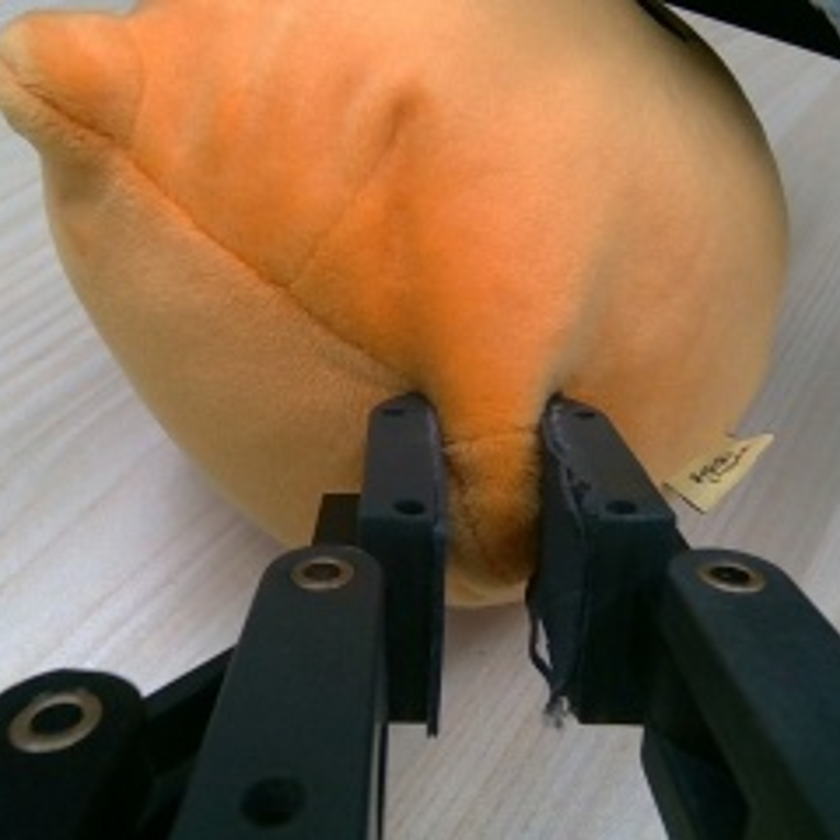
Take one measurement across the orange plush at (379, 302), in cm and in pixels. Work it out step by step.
Actual span ≈ 11.8 cm
Edge pixels: (82, 302), (778, 302)
Span in pixels = 778 - 82 = 696 px
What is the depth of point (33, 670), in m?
0.14
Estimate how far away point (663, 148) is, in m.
0.12
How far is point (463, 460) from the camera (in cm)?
9.5
